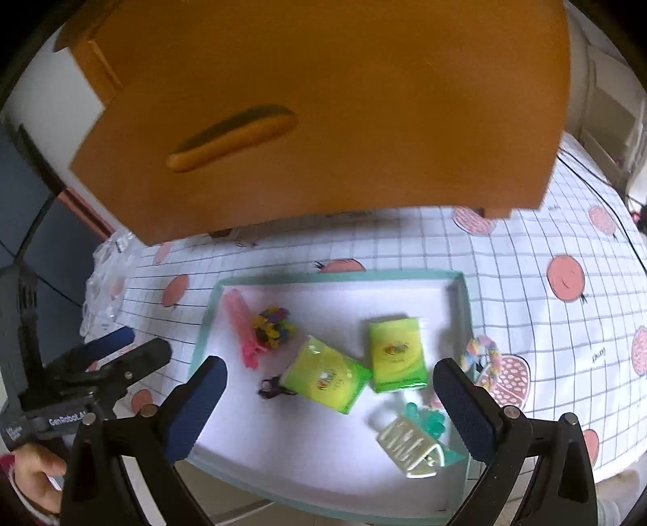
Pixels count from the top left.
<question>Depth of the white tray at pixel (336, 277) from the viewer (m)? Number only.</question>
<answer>0.240</answer>
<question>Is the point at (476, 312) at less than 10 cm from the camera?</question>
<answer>no</answer>
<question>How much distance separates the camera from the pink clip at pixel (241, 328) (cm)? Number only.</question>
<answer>26.2</answer>
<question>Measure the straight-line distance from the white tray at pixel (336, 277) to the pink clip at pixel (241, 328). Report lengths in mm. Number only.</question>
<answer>121</answer>
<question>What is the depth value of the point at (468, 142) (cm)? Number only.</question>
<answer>9.9</answer>
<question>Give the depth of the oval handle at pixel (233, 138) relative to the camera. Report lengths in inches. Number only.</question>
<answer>4.6</answer>
